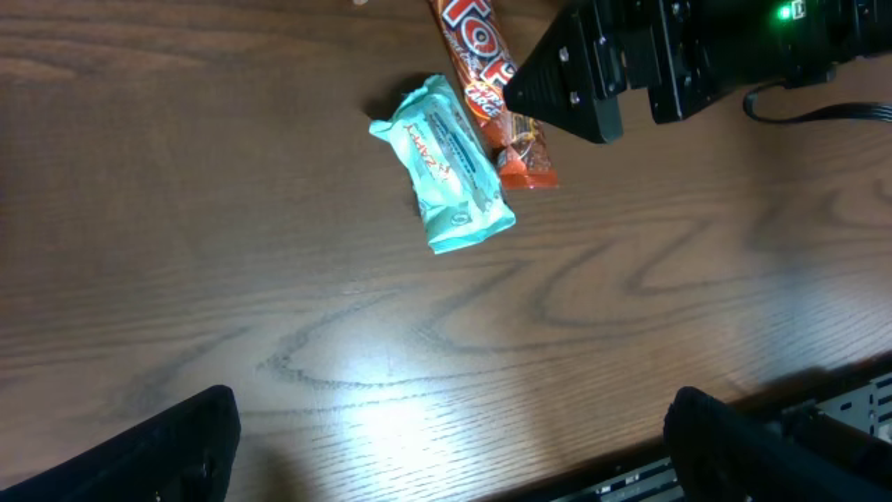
left or right of the gripper, the teal packet located at 428,133?
Left
As seen by the hand camera, should the hand move up or down to line up on the teal packet located at 428,133?
Up
how far is the teal packet located at 428,133 in front of gripper along the direction its pointing
23.5cm
